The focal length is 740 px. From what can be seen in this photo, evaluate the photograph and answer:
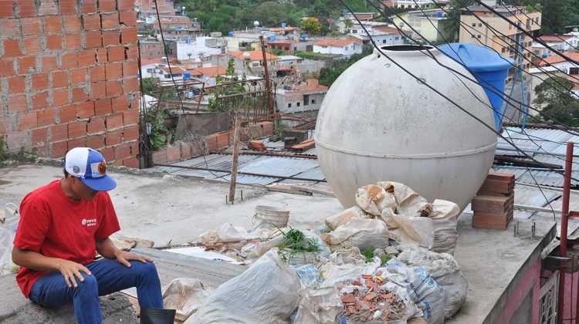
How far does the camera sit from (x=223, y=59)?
229 ft

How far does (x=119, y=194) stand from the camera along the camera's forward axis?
34.6 feet

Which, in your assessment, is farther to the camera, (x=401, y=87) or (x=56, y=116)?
(x=56, y=116)

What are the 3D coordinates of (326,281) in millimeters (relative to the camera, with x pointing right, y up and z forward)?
(307, -977, 6074)

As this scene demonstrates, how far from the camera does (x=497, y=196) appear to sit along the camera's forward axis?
31.2 ft

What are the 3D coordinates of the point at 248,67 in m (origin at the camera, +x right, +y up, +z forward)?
(-3.44, 7.87, 61.75)

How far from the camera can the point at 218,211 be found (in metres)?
9.88

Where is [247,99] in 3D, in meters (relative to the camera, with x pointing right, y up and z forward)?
(-1.08, 1.59, 19.03)

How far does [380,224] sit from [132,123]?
7232mm

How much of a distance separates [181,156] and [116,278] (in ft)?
32.9

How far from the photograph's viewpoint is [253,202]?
10.4 meters

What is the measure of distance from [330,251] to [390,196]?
106cm

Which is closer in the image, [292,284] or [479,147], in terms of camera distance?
[292,284]

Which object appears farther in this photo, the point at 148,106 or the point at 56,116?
the point at 148,106

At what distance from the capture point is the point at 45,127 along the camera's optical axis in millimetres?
11852

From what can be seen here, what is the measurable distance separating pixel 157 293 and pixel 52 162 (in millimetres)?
7438

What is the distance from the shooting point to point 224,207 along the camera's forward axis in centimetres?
1005

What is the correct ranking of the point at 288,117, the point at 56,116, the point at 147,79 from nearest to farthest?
the point at 56,116, the point at 288,117, the point at 147,79

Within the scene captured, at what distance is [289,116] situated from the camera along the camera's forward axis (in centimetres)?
1842

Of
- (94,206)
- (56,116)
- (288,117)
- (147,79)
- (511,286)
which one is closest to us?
(94,206)

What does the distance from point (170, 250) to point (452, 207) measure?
2955 mm

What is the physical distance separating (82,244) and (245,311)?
49.1 inches

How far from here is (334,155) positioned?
28.5 ft
